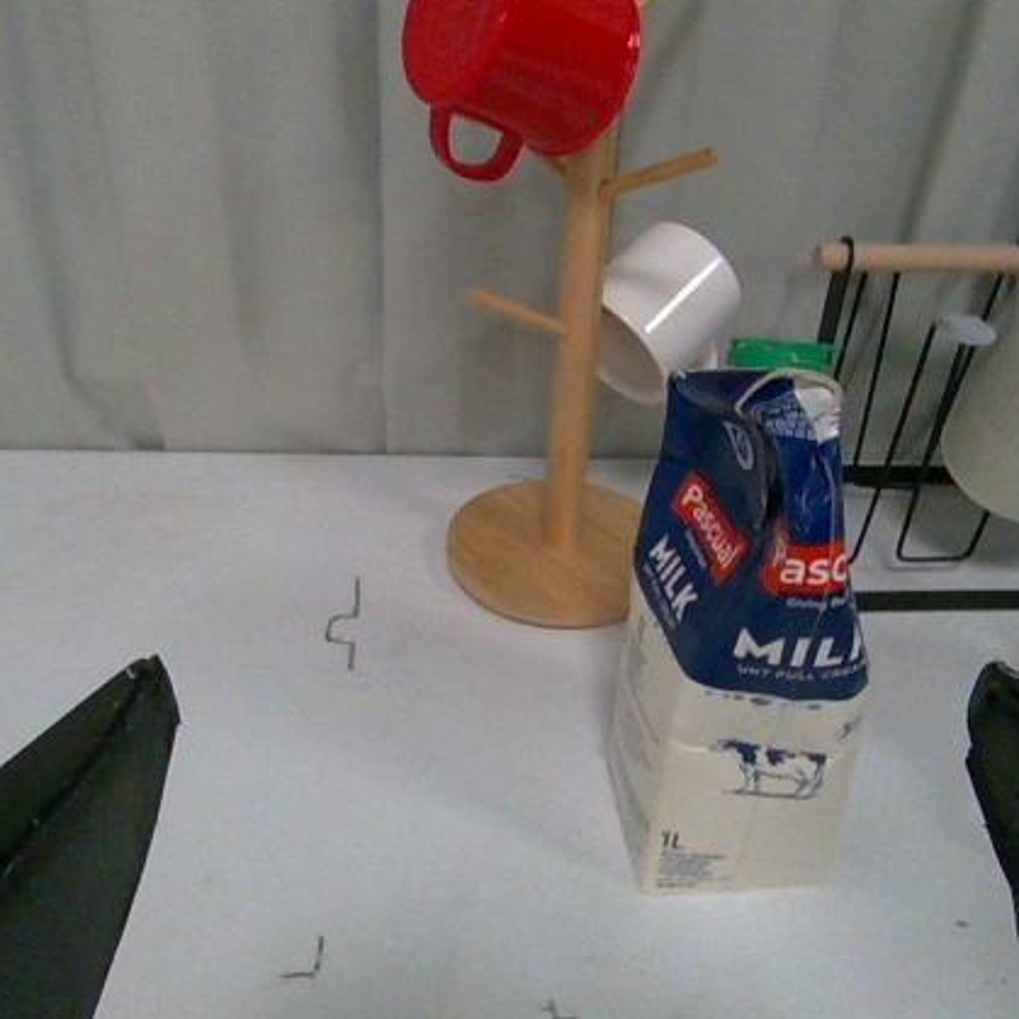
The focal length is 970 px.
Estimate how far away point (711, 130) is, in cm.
48.8
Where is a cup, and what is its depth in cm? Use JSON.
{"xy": [521, 42], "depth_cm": 34.3}
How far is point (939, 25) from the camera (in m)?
0.477
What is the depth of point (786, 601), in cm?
28.3
